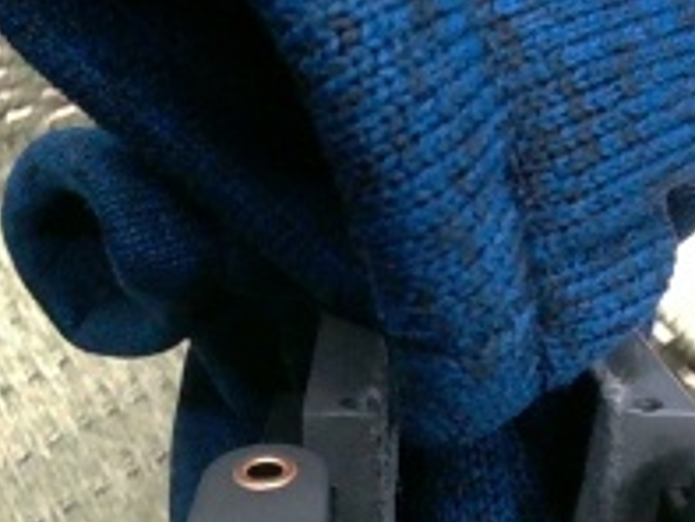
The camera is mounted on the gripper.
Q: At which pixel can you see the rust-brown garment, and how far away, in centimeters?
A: I don't see the rust-brown garment anywhere in the frame.
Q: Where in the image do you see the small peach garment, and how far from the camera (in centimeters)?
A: I can't see the small peach garment here.
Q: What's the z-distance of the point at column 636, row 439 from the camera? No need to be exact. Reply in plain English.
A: Looks like 8 centimeters.
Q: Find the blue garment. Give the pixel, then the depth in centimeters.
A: column 446, row 146, 7 centimeters
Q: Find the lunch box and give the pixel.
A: No lunch box in view, so I can't say.
